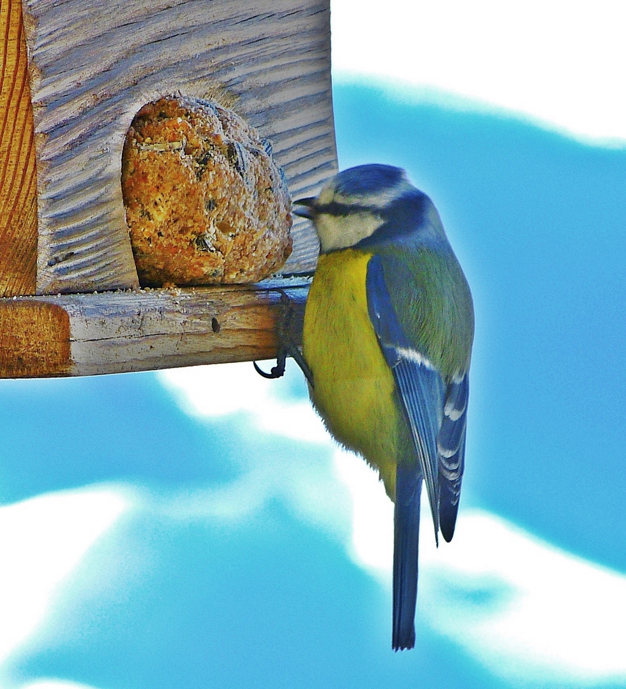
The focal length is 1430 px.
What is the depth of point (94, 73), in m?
0.329
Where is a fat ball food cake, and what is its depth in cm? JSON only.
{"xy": [202, 196], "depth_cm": 33.8}
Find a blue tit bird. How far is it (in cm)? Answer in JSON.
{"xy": [390, 351], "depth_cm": 35.5}
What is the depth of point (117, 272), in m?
0.336
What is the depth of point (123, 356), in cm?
31.4
